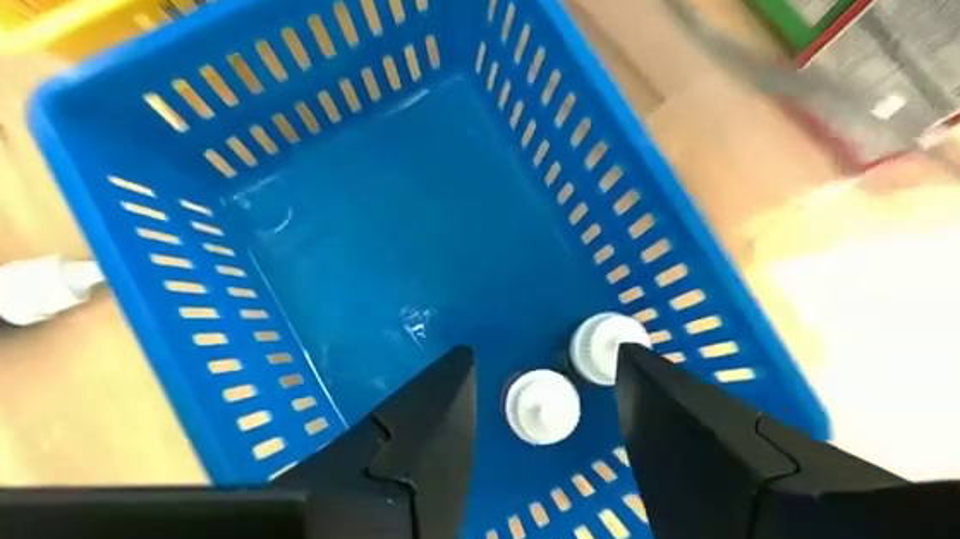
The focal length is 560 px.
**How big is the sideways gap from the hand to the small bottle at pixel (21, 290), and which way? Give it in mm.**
141 millimeters to the left

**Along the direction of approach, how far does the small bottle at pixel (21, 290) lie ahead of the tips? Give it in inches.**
roughly 1.7 inches

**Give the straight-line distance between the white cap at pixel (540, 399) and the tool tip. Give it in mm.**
roughly 19 millimeters

